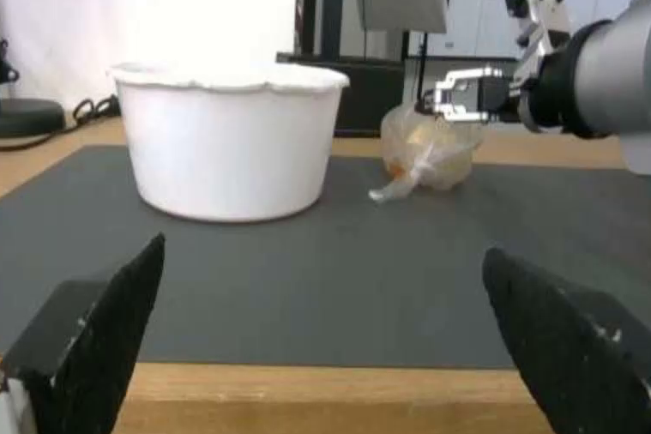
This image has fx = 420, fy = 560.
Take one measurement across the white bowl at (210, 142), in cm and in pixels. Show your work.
Actual span ≈ 18.7 cm
Edge pixels: (128, 142), (330, 142)
Span in pixels = 330 − 128 = 202 px
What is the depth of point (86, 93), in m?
0.793
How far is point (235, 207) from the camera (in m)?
0.373
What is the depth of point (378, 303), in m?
0.290
